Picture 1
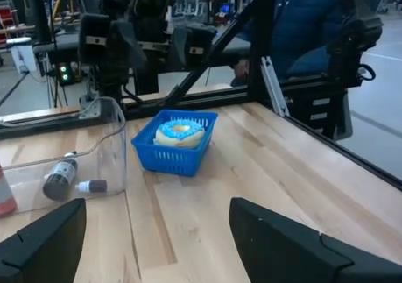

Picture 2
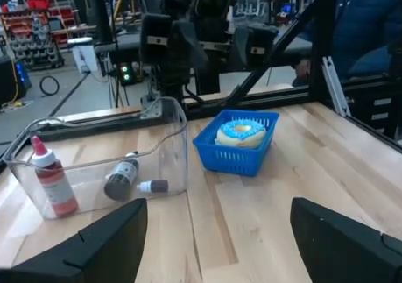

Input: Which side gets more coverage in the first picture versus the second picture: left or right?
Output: right
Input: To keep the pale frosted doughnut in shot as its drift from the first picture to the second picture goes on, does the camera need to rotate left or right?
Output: right
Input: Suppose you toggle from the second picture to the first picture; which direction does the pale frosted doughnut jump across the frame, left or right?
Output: left
